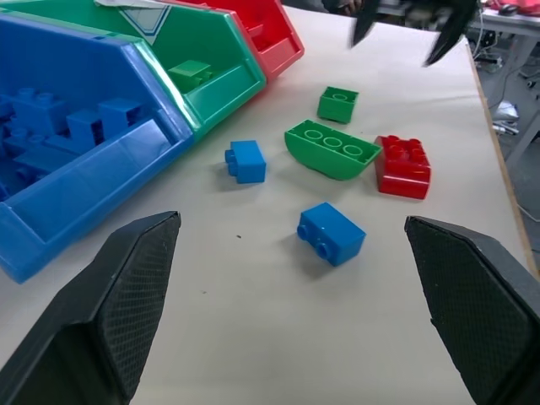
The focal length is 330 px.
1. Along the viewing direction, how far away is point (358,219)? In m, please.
approx. 0.206 meters
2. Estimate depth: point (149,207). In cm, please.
approx. 20.0 centimeters
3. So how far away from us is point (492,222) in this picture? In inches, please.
approx. 8.4 inches
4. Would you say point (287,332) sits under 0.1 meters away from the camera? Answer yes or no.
no
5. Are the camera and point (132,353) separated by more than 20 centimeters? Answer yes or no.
no
